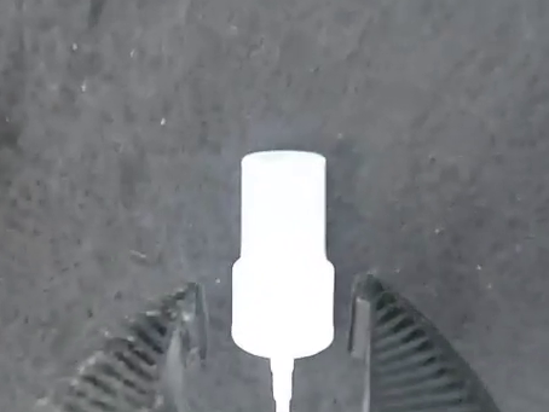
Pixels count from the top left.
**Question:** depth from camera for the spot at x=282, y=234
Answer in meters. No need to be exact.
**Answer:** About 0.11 m

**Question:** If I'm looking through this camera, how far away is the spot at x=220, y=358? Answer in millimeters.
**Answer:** About 137 mm

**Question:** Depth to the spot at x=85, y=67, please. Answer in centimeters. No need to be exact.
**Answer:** About 11 cm

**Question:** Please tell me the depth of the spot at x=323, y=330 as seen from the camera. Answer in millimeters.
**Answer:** About 112 mm

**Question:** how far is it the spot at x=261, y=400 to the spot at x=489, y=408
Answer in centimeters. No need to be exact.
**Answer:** About 7 cm

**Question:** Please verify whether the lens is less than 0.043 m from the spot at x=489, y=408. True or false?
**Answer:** False

